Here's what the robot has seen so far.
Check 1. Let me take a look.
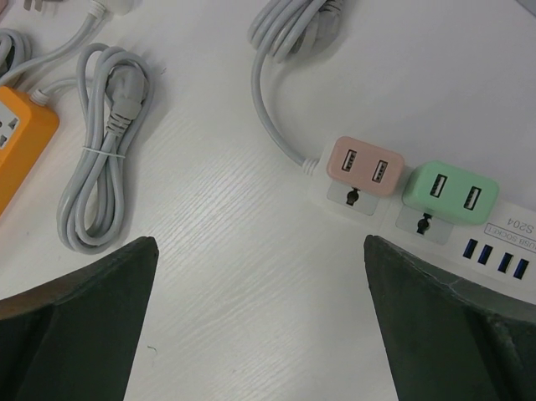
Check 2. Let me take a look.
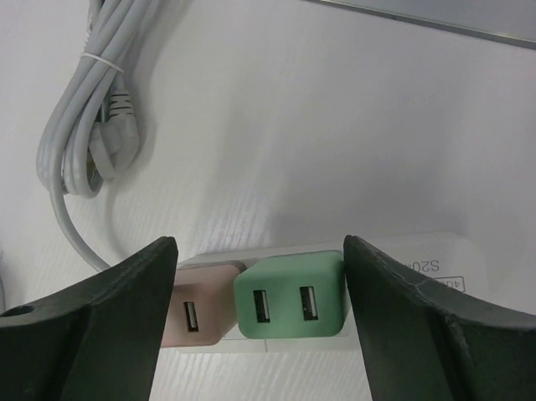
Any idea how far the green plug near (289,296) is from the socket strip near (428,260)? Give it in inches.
About 2.9 inches.
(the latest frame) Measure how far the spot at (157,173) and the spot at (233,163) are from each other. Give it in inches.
About 2.1 inches.
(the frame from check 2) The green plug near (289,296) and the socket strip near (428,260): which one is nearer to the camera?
The green plug.
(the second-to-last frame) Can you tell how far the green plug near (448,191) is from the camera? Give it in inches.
About 7.7 inches.
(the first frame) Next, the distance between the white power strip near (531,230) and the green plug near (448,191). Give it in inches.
About 3.1 inches.
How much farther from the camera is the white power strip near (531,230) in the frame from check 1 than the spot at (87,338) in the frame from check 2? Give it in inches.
6.0 inches.
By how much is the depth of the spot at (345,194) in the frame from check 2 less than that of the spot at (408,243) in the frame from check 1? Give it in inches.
1.6 inches.
